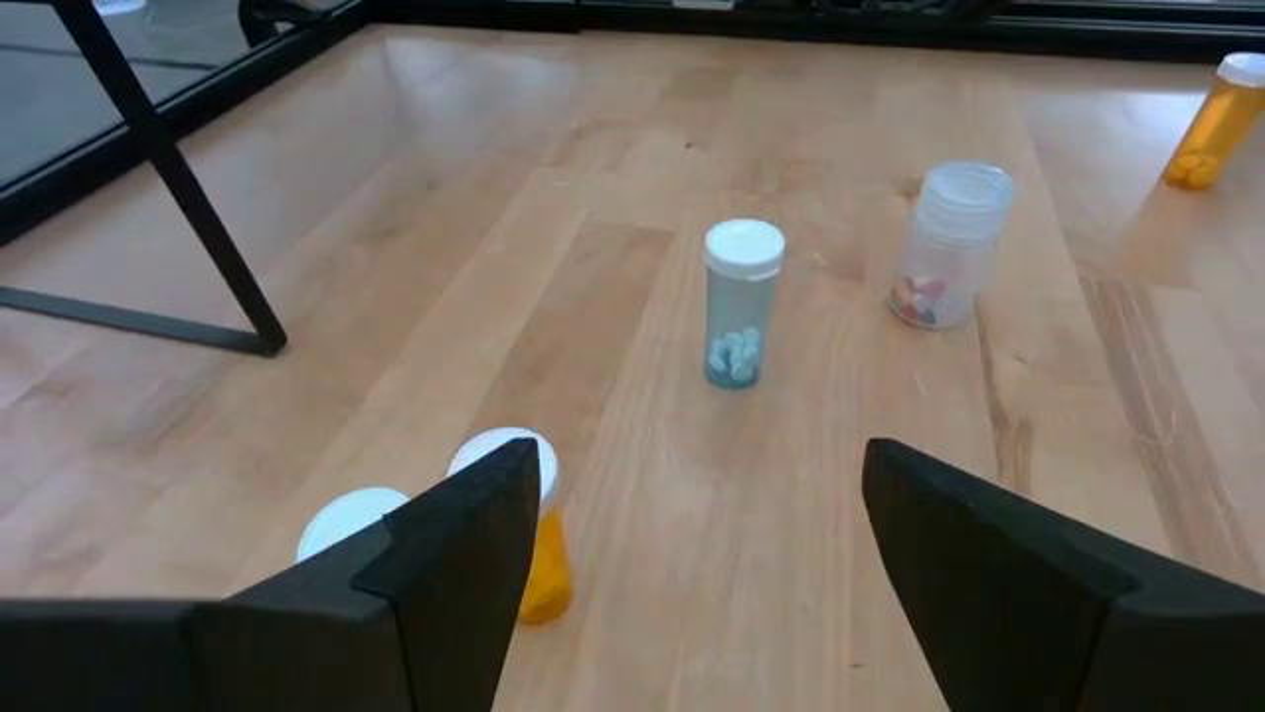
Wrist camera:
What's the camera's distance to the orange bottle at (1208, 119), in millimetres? 315 millimetres.
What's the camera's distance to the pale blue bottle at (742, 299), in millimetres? 215 millimetres.
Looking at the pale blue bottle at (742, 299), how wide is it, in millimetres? 23 millimetres.
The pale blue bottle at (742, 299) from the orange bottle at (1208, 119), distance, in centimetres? 28.6 centimetres.
